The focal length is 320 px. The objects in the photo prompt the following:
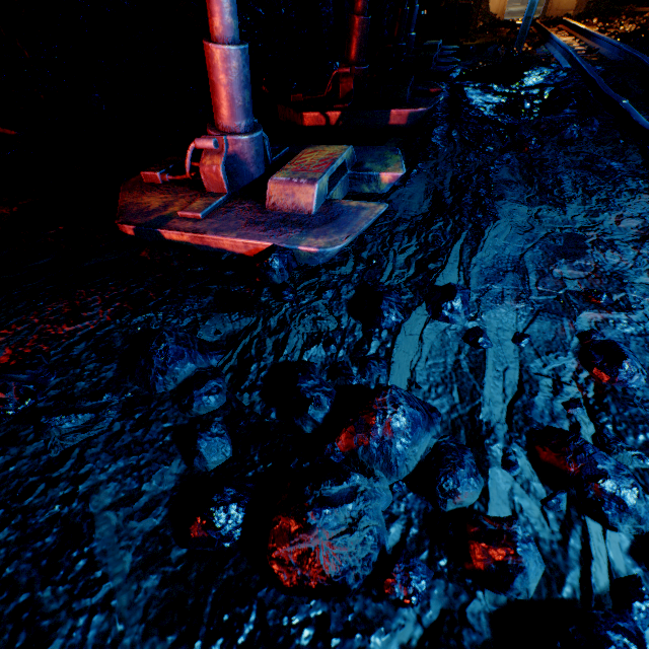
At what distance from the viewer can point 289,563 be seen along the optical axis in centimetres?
77

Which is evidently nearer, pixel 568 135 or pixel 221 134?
pixel 221 134

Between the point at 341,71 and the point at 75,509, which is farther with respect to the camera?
the point at 341,71

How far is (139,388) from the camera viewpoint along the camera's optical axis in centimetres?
122

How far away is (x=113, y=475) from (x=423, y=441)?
3.14ft

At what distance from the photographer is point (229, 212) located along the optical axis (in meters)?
2.12

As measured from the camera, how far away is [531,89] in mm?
4773

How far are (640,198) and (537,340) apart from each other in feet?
5.60

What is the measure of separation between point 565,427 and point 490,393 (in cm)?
24

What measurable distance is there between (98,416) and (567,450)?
150cm

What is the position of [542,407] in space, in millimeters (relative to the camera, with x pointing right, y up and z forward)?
(773, -294, 1153)

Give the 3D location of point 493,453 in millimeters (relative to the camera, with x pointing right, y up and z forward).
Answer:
(540, -414, 1038)

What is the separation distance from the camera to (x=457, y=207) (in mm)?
2215

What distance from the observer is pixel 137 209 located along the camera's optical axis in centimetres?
227

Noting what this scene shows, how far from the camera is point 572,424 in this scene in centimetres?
109

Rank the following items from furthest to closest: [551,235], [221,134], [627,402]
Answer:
[221,134] → [551,235] → [627,402]

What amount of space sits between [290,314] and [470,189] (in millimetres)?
1831

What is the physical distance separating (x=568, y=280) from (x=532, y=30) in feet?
47.1

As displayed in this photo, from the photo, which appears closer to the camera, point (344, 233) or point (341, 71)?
point (344, 233)

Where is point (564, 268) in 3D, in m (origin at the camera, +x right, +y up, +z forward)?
(1.26, 0.30, 1.70)

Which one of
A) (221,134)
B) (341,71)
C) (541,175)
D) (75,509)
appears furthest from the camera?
(341,71)

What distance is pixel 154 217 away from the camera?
84.8 inches

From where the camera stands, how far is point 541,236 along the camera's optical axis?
6.37 feet
